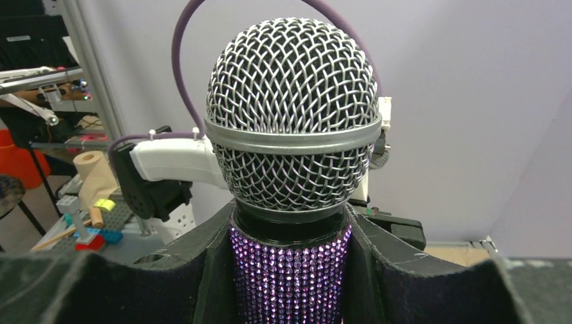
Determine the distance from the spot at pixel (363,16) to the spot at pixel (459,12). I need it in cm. 18.7 centimeters.
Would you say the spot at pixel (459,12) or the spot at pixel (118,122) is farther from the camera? The spot at pixel (118,122).
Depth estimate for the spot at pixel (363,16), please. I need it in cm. 58.5 centimeters.
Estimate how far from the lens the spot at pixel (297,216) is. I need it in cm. 9.2 centimeters.
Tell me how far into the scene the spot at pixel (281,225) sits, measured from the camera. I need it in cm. 9.4 centimeters.
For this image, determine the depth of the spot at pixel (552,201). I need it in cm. 68.7 centimeters.
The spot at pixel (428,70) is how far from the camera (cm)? 63.8 centimeters.
